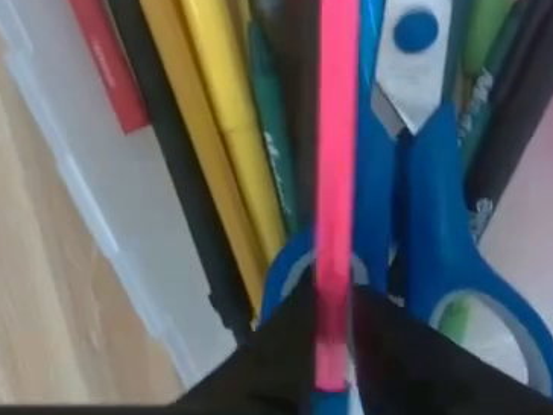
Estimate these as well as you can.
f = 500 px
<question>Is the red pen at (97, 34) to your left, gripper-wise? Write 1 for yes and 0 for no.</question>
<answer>1</answer>
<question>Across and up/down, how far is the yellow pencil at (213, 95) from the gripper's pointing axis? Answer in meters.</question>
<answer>It's 0.03 m left and 0.04 m up in the gripper's frame.</answer>
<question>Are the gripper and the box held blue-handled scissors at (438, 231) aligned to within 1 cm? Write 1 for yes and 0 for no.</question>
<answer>0</answer>
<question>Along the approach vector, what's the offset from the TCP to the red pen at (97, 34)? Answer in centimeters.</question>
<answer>About 4 cm.</answer>
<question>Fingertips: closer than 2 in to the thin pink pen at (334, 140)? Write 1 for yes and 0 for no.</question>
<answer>1</answer>
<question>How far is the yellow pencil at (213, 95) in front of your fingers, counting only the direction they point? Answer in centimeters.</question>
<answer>Approximately 3 cm.</answer>
